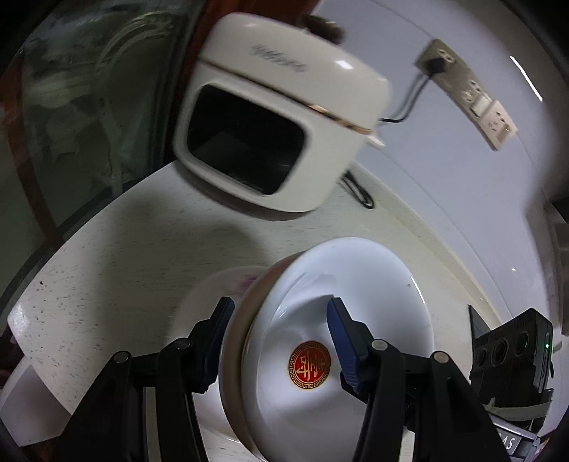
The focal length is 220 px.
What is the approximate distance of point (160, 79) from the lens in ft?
0.91

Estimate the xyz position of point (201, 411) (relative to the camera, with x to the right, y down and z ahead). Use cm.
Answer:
(-5.8, 12.2, 11.7)

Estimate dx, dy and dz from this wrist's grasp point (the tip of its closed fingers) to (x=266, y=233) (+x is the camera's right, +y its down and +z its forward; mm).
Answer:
(-18, -47, 126)

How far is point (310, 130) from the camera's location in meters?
0.15

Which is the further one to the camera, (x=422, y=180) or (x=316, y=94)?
(x=422, y=180)

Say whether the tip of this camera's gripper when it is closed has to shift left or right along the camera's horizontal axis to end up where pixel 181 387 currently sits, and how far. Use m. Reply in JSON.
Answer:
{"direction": "left", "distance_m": 0.029}

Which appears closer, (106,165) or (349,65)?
(349,65)

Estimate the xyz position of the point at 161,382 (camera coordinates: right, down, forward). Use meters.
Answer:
(-0.037, 0.042, 0.050)

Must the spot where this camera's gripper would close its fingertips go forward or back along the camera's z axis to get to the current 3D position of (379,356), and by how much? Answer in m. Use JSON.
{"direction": "back", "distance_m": 0.066}

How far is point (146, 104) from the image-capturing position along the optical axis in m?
0.36

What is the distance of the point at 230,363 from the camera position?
65 millimetres

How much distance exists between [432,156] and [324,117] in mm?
344

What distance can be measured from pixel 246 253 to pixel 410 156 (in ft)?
1.24

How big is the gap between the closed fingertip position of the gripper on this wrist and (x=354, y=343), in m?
0.06

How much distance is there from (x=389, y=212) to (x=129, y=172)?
717 millimetres

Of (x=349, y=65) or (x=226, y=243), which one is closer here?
(x=349, y=65)

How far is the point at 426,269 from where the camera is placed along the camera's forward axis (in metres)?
0.40

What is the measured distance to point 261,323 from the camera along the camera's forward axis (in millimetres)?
73

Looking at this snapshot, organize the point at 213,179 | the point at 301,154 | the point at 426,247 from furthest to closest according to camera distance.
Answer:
the point at 426,247
the point at 213,179
the point at 301,154

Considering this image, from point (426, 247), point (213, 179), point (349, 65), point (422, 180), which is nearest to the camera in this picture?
point (349, 65)

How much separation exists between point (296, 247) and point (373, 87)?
196 millimetres

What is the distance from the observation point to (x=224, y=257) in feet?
0.70

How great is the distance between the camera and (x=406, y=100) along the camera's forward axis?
0.966 feet

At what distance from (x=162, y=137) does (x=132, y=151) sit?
21.2cm

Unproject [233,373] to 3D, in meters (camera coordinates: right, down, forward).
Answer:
(-0.016, 0.043, 0.063)

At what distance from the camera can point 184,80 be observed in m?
0.27

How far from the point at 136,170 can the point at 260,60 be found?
1.809 feet
